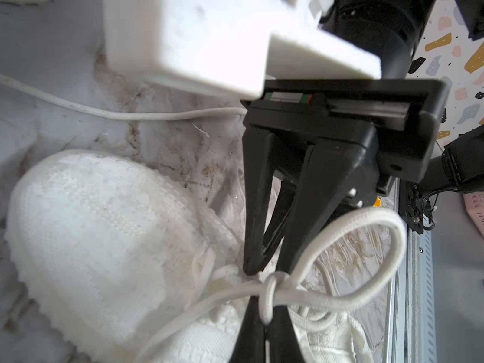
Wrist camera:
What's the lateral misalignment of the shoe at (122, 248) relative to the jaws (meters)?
Left by 0.073 m.
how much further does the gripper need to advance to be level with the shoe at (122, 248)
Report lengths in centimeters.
1.7 cm.
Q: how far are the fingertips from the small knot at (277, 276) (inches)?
0.9 in.
